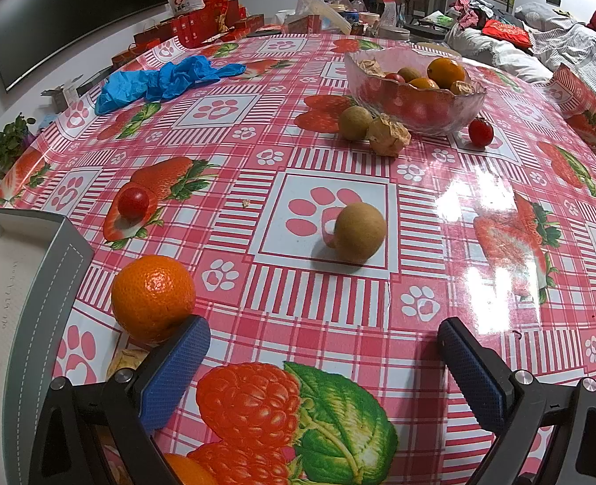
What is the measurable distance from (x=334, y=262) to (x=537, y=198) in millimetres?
173

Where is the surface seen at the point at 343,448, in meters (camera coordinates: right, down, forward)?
(0.016, 0.080, 0.083)

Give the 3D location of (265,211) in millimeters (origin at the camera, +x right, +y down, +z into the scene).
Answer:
(-19, -18, 156)

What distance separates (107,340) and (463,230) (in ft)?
0.686

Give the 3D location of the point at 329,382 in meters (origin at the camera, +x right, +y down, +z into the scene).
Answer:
(0.012, 0.057, 0.100)

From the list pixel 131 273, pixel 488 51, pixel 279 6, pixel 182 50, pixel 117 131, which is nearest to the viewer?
pixel 131 273

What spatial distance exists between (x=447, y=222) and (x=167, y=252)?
6.42 inches

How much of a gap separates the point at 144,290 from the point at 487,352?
12.6 cm

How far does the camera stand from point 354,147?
0.610ft

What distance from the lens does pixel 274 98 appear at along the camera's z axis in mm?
243

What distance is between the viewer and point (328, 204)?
0.155 meters

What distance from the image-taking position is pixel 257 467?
80 mm

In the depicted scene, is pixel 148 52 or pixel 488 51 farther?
pixel 488 51

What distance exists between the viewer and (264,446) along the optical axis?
0.085 meters

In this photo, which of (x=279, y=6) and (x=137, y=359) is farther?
(x=279, y=6)

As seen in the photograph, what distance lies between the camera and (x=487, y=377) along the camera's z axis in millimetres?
62

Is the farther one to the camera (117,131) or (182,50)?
(182,50)

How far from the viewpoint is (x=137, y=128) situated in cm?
24.2

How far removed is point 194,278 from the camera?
133 millimetres

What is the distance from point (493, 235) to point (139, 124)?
1.122ft

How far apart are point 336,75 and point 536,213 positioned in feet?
0.845

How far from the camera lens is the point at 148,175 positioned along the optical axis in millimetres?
188

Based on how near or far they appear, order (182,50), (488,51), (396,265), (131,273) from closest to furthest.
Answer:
(131,273), (396,265), (182,50), (488,51)
